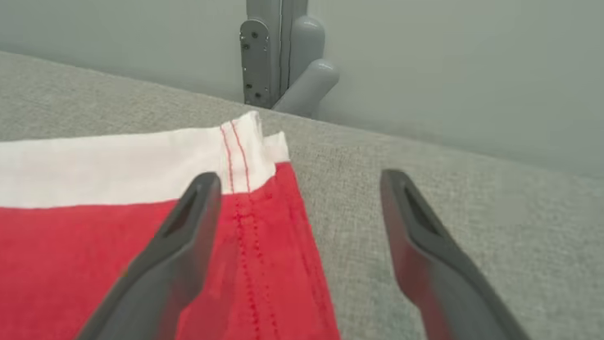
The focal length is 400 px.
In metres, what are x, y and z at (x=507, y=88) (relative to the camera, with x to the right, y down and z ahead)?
(0.234, -0.092, 0.465)

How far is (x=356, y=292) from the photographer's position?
0.476ft

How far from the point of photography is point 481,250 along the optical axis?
16.3 centimetres

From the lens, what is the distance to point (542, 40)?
41.5 cm

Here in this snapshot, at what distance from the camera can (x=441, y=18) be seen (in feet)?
1.377

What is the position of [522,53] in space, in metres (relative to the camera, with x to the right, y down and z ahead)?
(0.233, -0.123, 0.430)

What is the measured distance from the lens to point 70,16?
0.494 metres

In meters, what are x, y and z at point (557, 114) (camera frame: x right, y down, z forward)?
(0.297, -0.065, 0.475)

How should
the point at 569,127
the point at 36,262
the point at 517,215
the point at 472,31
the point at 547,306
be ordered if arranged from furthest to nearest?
the point at 569,127 > the point at 472,31 > the point at 517,215 > the point at 547,306 > the point at 36,262

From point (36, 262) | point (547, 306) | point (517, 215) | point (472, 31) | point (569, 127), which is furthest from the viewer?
point (569, 127)

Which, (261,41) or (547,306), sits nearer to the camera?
(547,306)

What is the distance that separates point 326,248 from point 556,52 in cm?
39.8

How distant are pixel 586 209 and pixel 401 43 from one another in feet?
1.017

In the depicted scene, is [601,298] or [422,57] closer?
[601,298]

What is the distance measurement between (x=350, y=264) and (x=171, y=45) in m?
0.438

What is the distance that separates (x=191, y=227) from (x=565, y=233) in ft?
0.533

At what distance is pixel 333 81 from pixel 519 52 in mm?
203

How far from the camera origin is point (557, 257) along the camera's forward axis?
165 millimetres

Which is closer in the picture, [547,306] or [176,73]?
[547,306]

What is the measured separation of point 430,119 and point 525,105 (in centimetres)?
10.6

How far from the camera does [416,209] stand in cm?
9.5

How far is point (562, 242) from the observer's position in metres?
0.171

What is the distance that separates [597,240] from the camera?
6.87 inches
